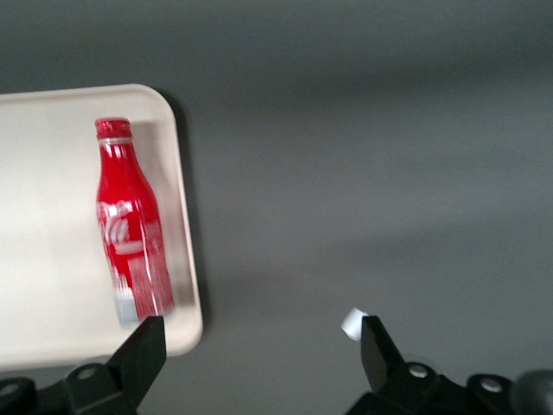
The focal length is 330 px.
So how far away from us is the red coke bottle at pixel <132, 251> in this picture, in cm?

29.2 centimetres

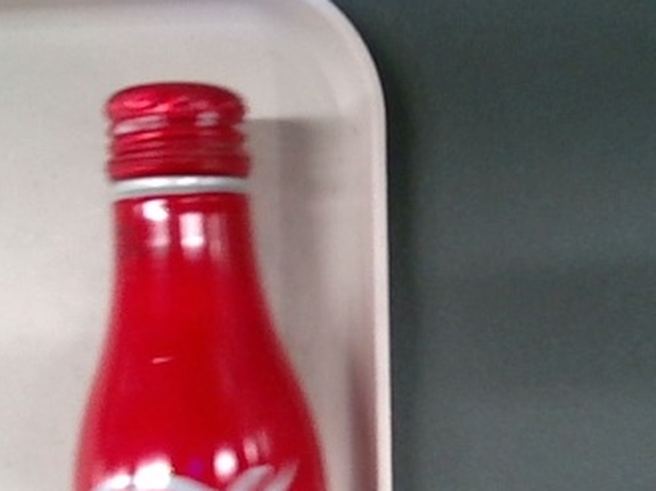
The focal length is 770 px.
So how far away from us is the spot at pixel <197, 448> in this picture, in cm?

13.4 centimetres

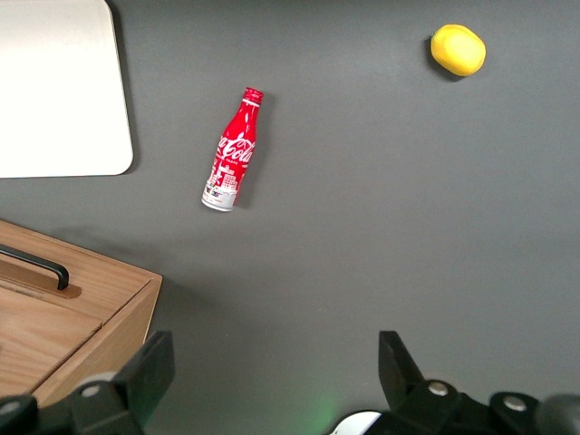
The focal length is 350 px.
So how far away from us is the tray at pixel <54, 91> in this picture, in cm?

54.0 centimetres

